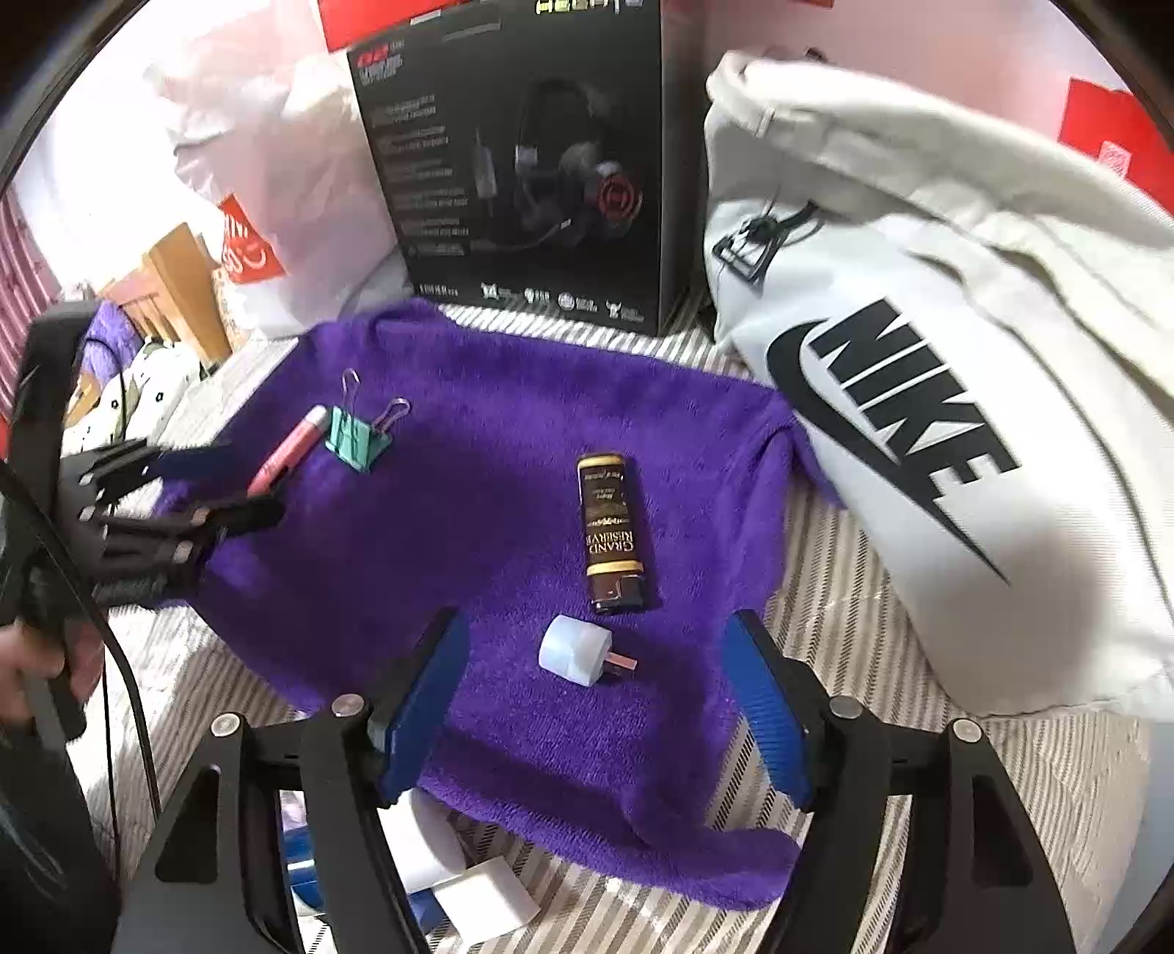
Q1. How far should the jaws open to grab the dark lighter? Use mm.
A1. The dark lighter: about 22 millimetres.

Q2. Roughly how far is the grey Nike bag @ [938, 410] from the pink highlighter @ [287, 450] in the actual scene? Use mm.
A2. Somewhere around 334 millimetres.

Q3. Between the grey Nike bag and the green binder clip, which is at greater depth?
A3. The green binder clip is further.

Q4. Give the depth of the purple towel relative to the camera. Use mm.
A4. I'd say 210 millimetres.

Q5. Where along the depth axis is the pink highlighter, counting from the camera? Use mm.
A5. Estimated at 236 millimetres.

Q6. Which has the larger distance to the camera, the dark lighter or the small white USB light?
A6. The dark lighter, I'd say.

